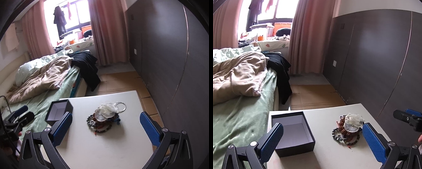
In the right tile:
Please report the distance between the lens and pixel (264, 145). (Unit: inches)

2.4 inches

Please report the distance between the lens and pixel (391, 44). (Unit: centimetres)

54.1 centimetres

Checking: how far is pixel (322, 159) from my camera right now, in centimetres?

20.1 centimetres

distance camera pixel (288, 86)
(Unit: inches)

43.3 inches

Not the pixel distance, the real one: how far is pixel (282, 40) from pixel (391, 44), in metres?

1.568 metres

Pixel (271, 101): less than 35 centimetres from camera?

nope

